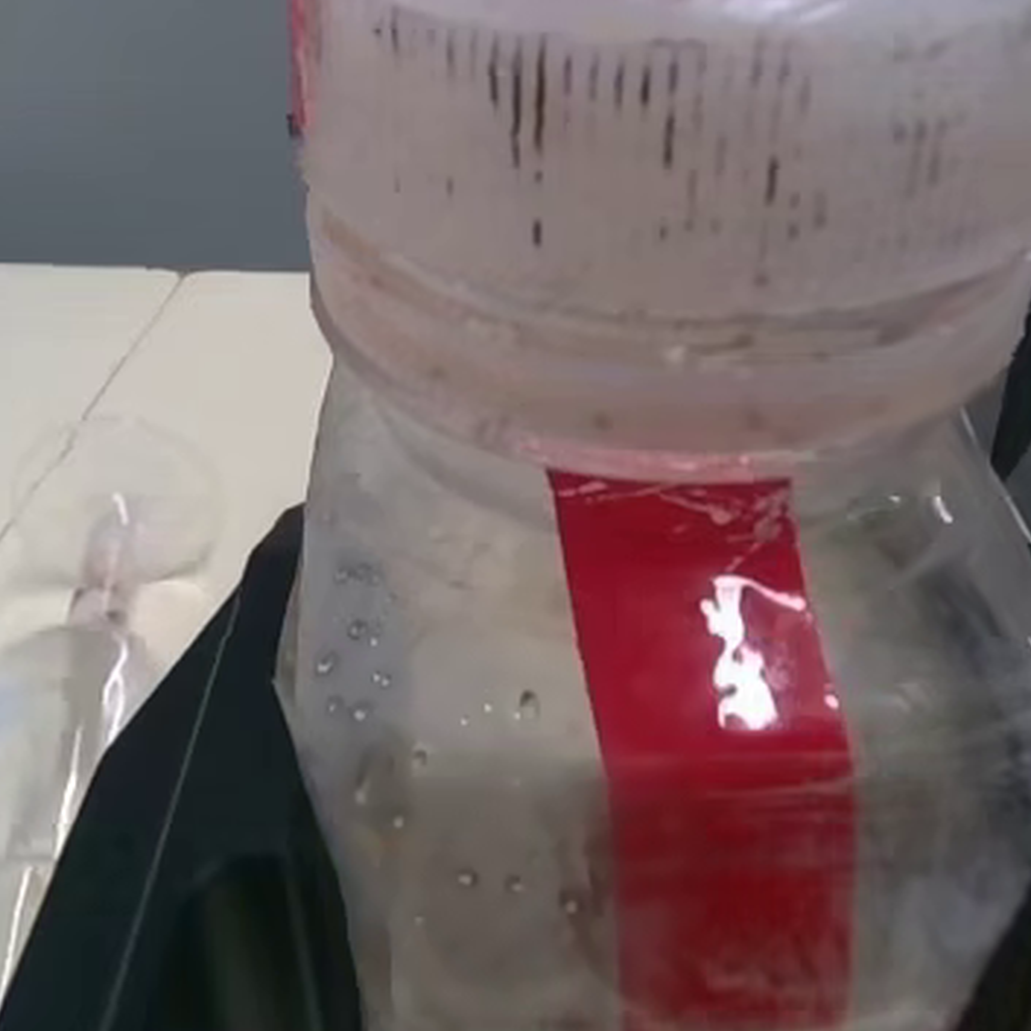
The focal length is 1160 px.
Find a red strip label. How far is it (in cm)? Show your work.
Pixel: (725, 740)
Edge pixels: (610, 799), (850, 767)
Size in the image = sqrt((850 - 610)**2 + (799 - 767)**2) = 242 px
Actual size ~ 1.2 cm
Depth = focal length * actual size / size in the image = 1160 * 1.2 / 242 = 5.8 cm
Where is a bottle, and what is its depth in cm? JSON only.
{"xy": [684, 693], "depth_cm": 5.7}
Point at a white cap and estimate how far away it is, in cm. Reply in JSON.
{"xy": [679, 182], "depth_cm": 5.4}
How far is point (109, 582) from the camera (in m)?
0.375
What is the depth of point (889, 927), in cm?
6.1
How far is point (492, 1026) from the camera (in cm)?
6.4
